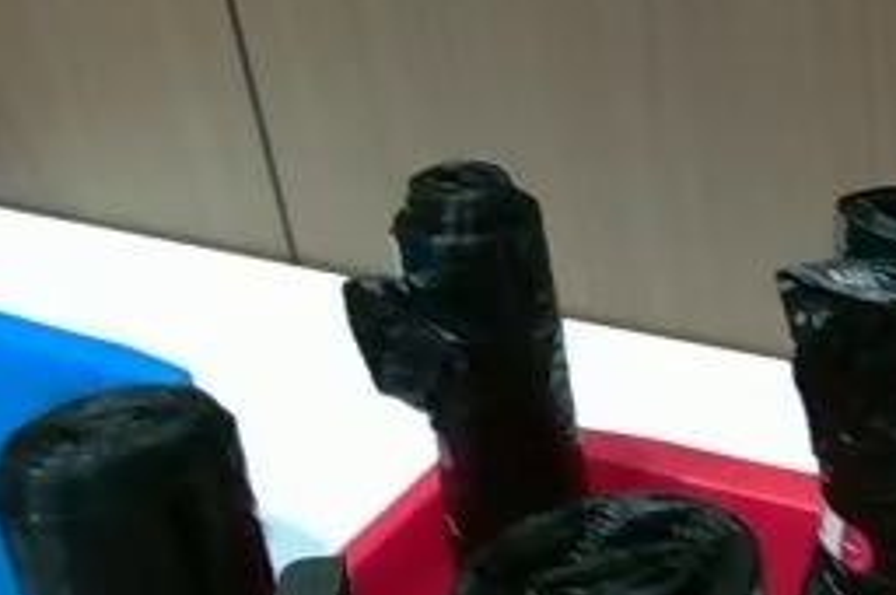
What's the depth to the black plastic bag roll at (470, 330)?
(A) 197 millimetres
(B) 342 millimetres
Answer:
B
